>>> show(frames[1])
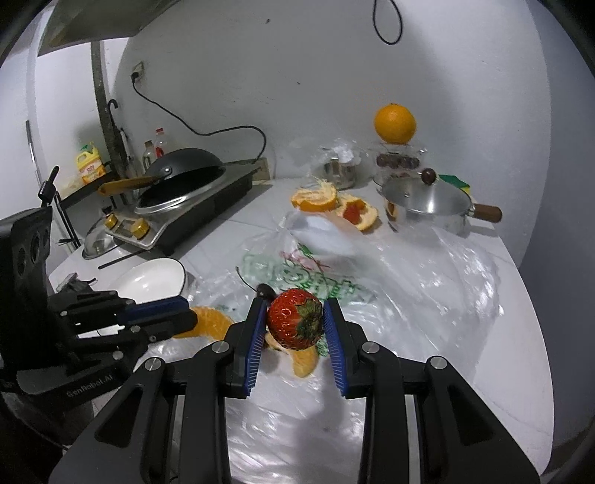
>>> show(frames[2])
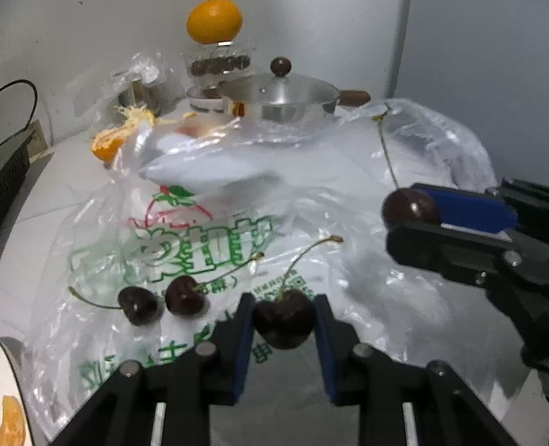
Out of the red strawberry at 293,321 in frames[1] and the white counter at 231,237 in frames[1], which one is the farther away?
The white counter is further away.

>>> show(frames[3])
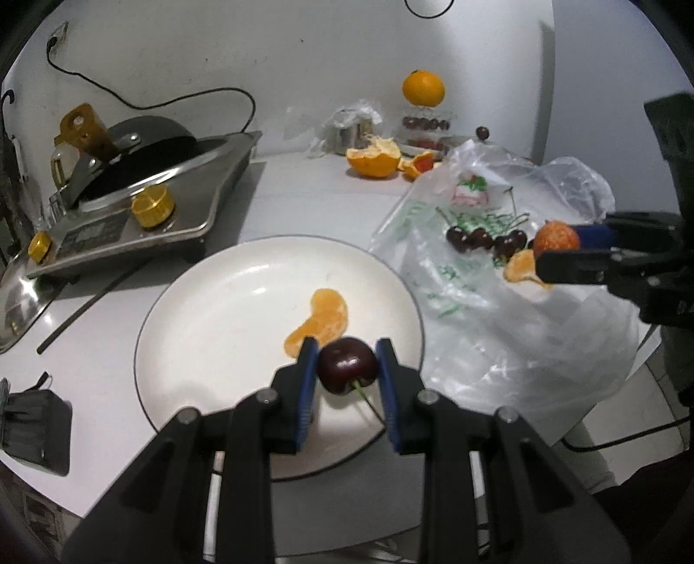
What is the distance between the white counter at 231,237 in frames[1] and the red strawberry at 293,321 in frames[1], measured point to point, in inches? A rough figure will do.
Close to 15 in.

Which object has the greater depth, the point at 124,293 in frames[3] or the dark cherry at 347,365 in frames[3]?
Looks like the point at 124,293 in frames[3].

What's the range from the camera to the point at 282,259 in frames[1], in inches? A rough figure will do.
Its depth is about 12 in.

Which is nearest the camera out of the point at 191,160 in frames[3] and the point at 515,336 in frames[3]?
The point at 515,336 in frames[3].

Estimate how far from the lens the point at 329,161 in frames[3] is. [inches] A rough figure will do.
20 in from the camera.

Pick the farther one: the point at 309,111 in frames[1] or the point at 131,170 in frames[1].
The point at 131,170 in frames[1] is the farther one.

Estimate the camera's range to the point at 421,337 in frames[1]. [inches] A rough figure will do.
8 in from the camera.

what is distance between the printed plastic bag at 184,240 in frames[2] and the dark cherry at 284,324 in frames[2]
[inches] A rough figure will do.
5 in

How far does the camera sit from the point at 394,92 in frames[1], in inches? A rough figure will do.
Estimated at 18 in.

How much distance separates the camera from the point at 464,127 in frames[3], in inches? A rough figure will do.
It's roughly 26 in from the lens.

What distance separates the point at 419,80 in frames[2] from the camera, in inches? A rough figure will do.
About 16 in.

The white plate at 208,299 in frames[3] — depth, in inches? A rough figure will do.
I'd say 7 in.

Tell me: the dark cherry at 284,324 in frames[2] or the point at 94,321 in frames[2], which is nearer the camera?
The dark cherry at 284,324 in frames[2] is nearer the lens.

